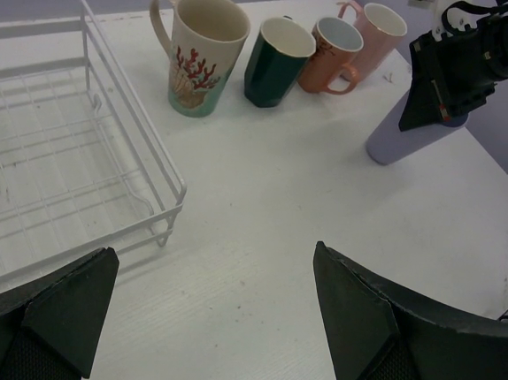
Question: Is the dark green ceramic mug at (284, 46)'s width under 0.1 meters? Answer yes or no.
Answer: Yes.

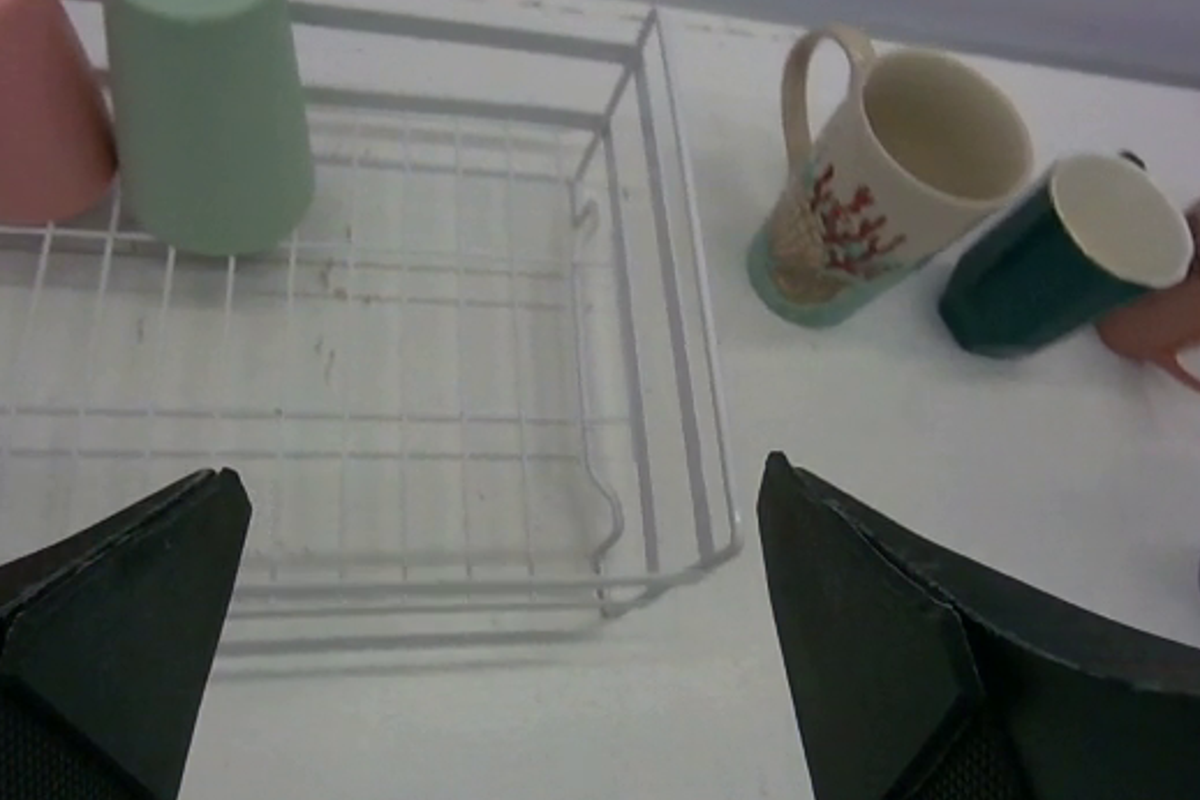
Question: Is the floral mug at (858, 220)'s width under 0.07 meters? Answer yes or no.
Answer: No.

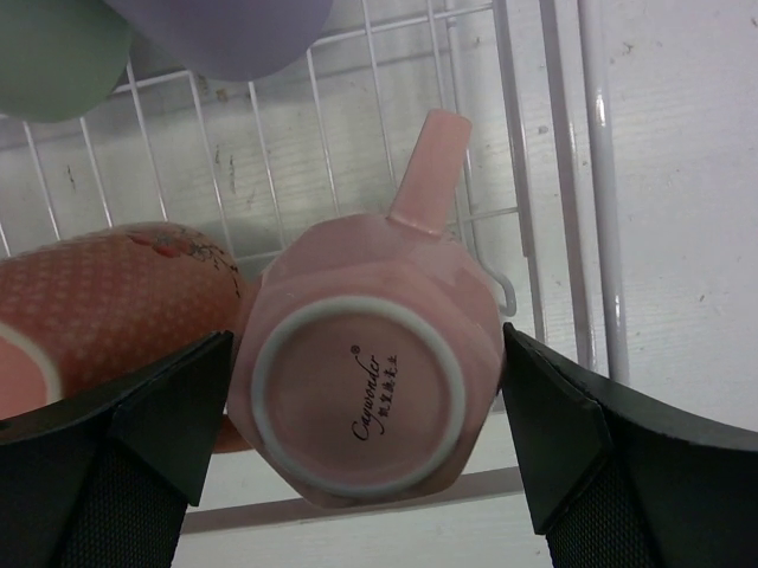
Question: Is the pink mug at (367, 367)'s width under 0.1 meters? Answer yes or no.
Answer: Yes.

